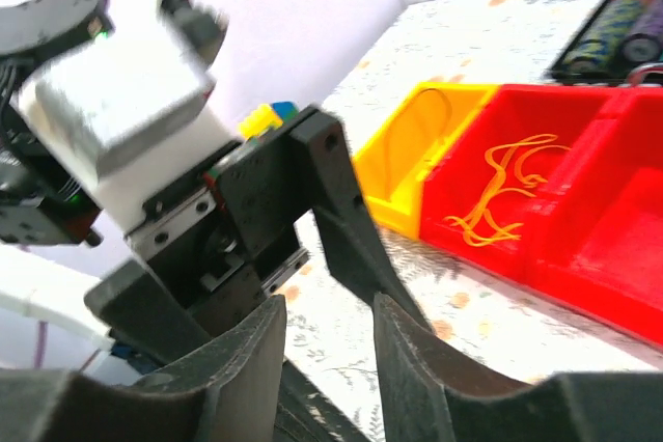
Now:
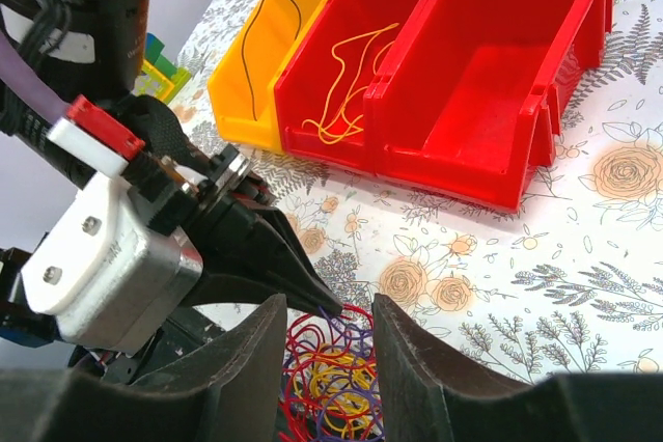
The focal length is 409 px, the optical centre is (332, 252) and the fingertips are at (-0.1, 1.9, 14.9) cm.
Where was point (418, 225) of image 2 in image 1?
[563, 345]
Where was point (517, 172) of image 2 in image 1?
out of view
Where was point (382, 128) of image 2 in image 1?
[541, 243]
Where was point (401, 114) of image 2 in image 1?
[560, 231]
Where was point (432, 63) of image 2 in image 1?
[597, 185]
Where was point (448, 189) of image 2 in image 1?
[603, 315]
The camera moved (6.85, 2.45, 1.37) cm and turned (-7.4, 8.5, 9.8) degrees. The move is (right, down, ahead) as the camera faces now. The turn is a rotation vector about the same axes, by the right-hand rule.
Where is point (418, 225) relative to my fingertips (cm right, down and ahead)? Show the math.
In image 1: (563, 345)
Lens distortion: small
With the camera's turn undone = (563, 345) rotated by (7.4, -8.5, -9.8) degrees = (493, 254)
Disparity in x = 493 − 418 = 75 px
Pixels from centre = 493 − 332 = 161 px
Depth = (focal length × move right − pixels from centre × move ahead) ÷ disparity = (409 × 6.85 − 161 × 1.37) ÷ 75 = (2801.65 − 220.57) ÷ 75 = 2581.08 ÷ 75 = 34.4 cm
Right of the camera = (x − centre x) × depth ÷ focal length = (418 − 332) × 34.4 ÷ 409 = 7.2 cm
Down from the camera = (y − centre y) × depth ÷ focal length = (225 − 252) × 34.4 ÷ 409 = -2.3 cm
Offset = (right, down, depth) − fingertips = (7.2, -2.3, 34.4) − (-0.1, 1.9, 14.9) = (7.3, -4.2, 19.5) cm
Would closing now pinch that exact spot? no
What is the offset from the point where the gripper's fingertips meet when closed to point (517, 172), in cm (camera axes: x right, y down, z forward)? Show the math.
In image 1: out of view, so can't triangulate
Estimated depth ≈ 25.8 cm
Right of the camera = (x − centre x) × depth ÷ focal length = (517 − 332) × 25.8 ÷ 409 = 11.7 cm
Down from the camera = (y − centre y) × depth ÷ focal length = (172 − 252) × 25.8 ÷ 409 = -5.0 cm
Offset = (right, down, depth) − fingertips = (11.7, -5.0, 25.8) − (-0.1, 1.9, 14.9) = (11.8, -6.9, 10.9) cm
Would closing now pinch that exact spot? no
